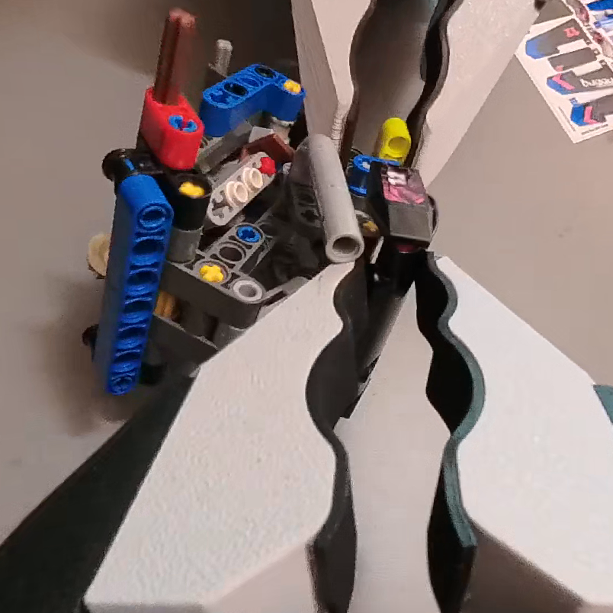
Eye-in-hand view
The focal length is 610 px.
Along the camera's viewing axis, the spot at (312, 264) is 141 millimeters out.
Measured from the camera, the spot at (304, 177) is 156 millimeters away.
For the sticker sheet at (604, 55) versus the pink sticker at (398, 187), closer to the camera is the pink sticker.
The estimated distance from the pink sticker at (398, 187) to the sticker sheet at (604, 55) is 194 millimeters.
